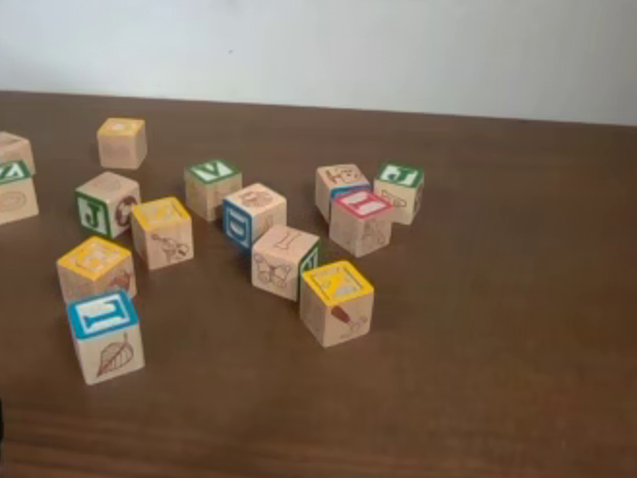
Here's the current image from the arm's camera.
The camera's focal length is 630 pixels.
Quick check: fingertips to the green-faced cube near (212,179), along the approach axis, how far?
Approximately 12.7 in.
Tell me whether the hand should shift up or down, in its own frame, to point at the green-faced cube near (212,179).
Down.
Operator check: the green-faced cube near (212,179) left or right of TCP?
Left.
